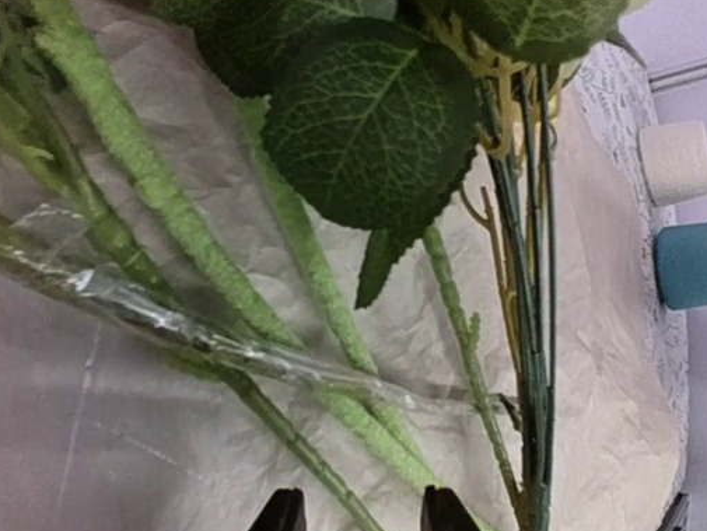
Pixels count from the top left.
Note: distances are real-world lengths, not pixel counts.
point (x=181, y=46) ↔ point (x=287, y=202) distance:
2.0 in.
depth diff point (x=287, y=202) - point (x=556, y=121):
-6.0 in.
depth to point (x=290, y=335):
4.3 in.
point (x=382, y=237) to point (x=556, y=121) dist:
9.5 in.
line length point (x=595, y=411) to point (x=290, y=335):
8.1 in.
